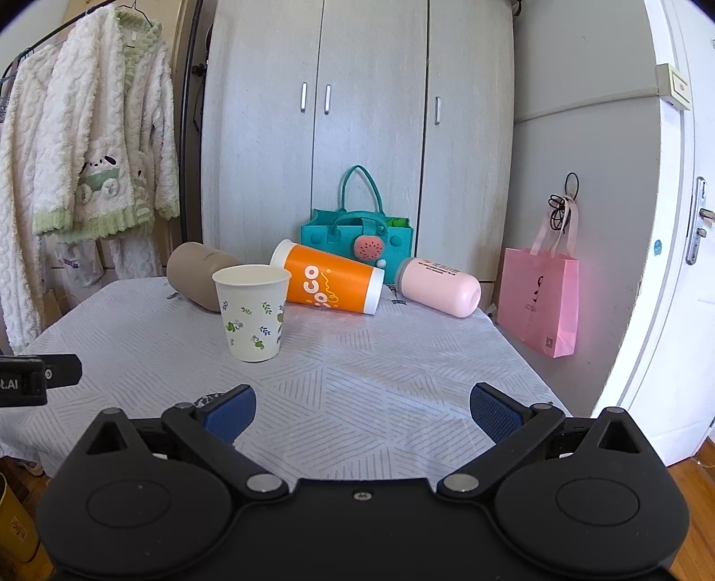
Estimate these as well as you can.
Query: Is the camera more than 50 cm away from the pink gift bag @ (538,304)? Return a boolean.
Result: True
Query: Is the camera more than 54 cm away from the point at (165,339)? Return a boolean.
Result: False
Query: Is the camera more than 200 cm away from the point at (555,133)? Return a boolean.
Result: False
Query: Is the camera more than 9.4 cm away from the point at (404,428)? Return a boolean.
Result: True
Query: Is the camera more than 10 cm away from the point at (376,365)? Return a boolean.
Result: True
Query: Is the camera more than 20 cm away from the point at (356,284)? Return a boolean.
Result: True
